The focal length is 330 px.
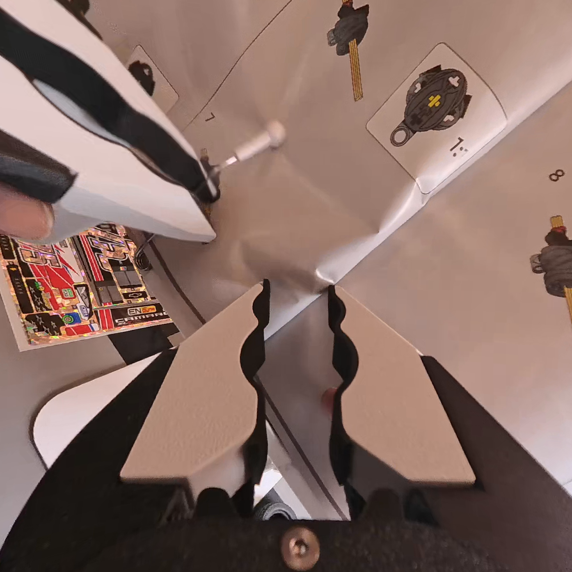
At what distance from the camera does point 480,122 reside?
125 mm

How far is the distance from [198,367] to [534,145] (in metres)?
0.15

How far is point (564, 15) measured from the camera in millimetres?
116

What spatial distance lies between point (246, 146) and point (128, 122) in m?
0.05

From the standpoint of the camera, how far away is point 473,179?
0.14m

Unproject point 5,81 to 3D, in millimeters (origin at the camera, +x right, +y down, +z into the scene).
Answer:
(-73, -53, 96)

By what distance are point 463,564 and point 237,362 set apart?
0.208 ft

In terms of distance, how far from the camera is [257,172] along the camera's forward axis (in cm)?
15.7

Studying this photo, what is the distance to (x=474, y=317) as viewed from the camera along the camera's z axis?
132 millimetres

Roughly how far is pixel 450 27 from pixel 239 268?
123mm

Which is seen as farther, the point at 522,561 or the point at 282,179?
the point at 282,179

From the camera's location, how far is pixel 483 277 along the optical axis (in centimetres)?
13.2

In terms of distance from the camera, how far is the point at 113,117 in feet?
0.44

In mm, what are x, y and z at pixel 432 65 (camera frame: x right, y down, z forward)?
(55, -81, 129)

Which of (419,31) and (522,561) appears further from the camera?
(419,31)

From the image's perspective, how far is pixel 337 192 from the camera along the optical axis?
14.4 centimetres

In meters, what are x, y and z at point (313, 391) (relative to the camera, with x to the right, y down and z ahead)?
(0.013, 0.050, 0.152)

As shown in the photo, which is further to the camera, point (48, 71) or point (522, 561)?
point (48, 71)

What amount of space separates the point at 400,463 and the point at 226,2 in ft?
0.66

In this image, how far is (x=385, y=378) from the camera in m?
0.08

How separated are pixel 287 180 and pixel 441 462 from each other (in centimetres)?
12.5
